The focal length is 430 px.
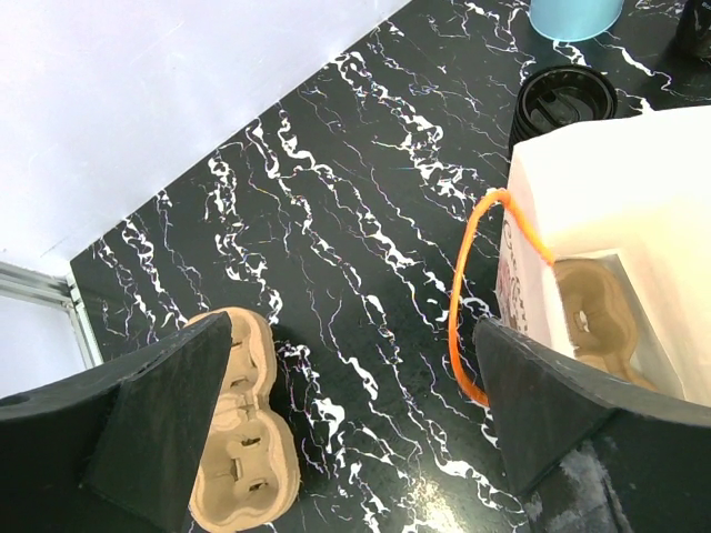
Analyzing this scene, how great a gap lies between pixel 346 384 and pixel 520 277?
0.927 ft

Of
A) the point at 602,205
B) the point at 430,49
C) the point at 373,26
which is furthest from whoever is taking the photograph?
the point at 373,26

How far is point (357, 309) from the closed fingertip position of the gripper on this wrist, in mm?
351

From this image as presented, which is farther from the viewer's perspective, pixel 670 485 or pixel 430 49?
pixel 430 49

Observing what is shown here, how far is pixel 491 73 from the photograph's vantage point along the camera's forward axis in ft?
1.79

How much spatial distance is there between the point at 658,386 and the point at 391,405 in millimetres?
247

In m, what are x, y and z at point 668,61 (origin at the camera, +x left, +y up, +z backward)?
(-0.353, 0.237, -0.486)

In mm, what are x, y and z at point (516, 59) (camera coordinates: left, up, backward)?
(-200, 266, -541)

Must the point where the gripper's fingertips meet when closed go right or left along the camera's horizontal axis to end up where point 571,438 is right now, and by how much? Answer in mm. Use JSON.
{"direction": "right", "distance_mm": 44}

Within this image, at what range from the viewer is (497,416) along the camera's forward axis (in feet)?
0.42

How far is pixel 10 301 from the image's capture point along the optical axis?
58.2cm

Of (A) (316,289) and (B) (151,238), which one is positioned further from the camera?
(B) (151,238)

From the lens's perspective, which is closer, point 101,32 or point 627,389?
point 627,389

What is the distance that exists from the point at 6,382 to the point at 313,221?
16.21 inches

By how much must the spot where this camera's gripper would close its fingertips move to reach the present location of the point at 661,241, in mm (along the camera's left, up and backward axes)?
(-225, 41, -165)

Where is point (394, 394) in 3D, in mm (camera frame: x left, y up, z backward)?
(-40, -132, -459)

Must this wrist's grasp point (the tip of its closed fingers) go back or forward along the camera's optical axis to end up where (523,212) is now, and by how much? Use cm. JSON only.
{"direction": "forward", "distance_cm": 7.1}

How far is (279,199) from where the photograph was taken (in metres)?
0.58

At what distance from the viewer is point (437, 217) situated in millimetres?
506

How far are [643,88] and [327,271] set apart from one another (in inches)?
16.44

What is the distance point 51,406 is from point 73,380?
2.1 cm

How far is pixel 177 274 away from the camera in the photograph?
0.58 m

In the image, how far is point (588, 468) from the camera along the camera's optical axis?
7.9cm

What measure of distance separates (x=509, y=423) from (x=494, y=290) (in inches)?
14.11

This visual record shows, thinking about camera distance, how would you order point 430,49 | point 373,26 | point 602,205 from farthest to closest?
point 373,26
point 430,49
point 602,205

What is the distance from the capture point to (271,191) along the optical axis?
1.915 ft

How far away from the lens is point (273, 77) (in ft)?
1.96
